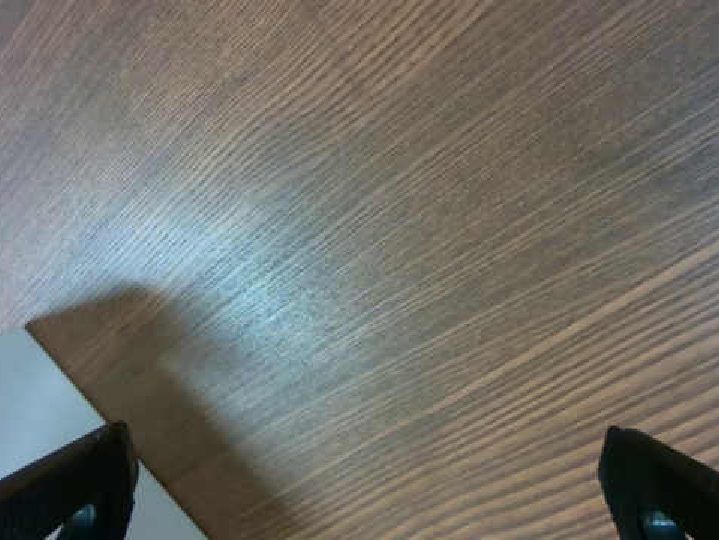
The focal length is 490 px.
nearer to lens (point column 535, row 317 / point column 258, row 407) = point column 535, row 317
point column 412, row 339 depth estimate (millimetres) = 221
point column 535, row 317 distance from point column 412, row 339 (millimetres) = 55
